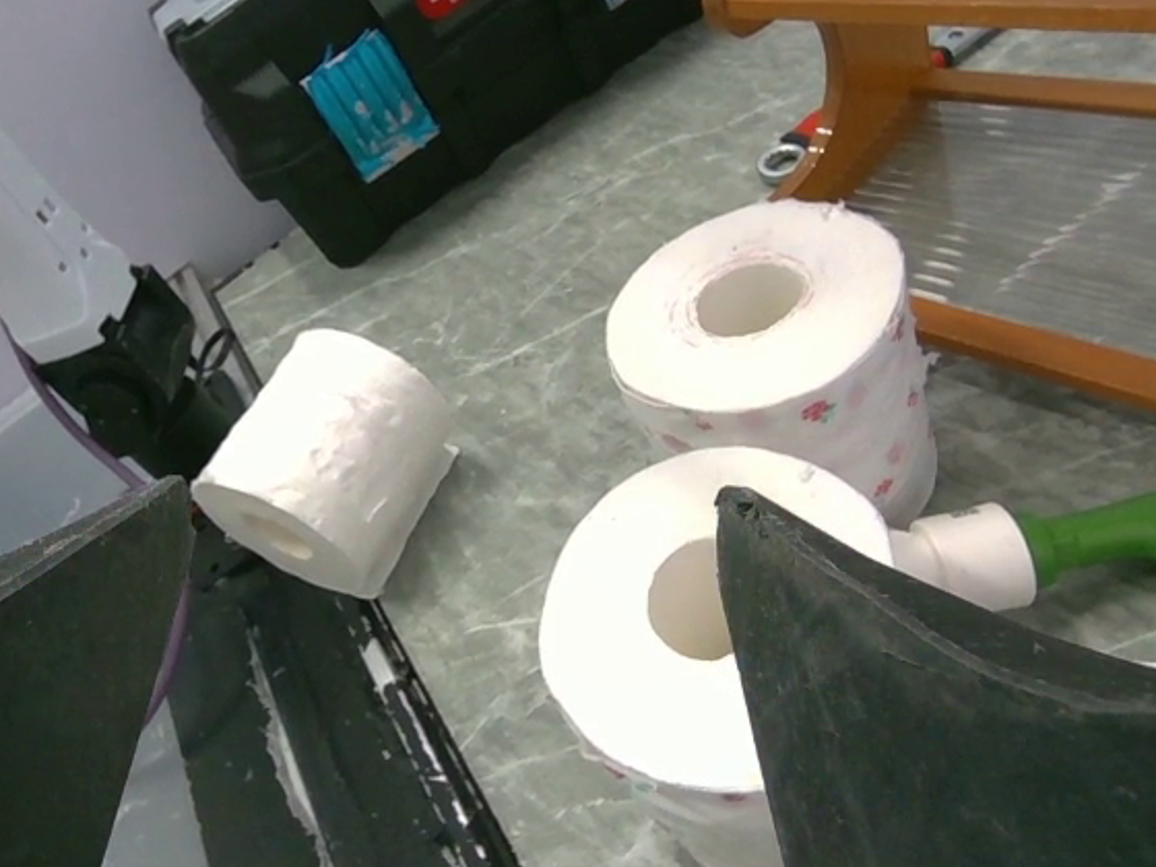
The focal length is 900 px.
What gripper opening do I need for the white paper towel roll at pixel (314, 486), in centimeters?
Approximately 10.4 centimeters.

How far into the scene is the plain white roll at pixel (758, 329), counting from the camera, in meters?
Depth: 0.342 meters.

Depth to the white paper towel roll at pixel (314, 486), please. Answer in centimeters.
About 42.9 centimeters from the camera.

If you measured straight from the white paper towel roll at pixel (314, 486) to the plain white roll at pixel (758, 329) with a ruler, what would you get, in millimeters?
About 217 millimeters, straight-line.

